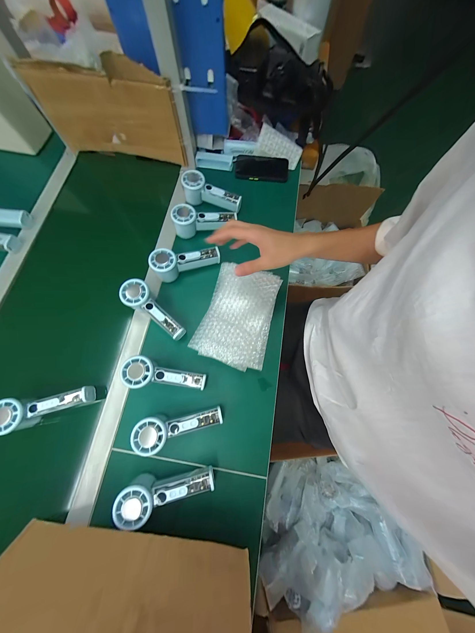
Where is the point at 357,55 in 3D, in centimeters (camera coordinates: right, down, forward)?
(95.8, -208.4, 166.1)

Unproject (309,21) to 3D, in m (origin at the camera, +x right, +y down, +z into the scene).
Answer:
(0.210, -0.857, 0.606)

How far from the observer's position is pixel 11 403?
364 mm

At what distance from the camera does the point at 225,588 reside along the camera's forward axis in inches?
10.22

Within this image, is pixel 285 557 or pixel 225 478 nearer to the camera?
pixel 225 478

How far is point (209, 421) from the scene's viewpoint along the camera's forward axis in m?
0.382

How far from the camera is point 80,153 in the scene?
1.973 ft

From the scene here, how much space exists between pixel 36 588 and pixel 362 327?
0.503m

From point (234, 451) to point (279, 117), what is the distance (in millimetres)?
835

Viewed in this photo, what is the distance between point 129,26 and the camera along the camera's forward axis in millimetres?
428

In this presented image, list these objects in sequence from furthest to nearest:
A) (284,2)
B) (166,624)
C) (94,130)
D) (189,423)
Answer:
(284,2), (94,130), (189,423), (166,624)

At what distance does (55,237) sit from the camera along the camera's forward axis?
850mm

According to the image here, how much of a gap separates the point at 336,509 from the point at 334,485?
0.067 m

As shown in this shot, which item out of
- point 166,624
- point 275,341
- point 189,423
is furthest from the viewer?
point 275,341

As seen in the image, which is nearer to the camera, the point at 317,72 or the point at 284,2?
the point at 317,72

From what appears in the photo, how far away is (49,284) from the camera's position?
0.941 metres

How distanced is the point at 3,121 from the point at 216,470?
37.71 inches

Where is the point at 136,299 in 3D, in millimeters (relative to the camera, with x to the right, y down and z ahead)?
(-205, -33, 421)

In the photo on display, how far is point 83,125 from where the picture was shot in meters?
0.524

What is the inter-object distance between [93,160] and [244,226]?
60.5cm

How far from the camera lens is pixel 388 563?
0.585 metres

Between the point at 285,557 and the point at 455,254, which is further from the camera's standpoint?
the point at 285,557

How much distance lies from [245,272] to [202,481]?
35.9 cm
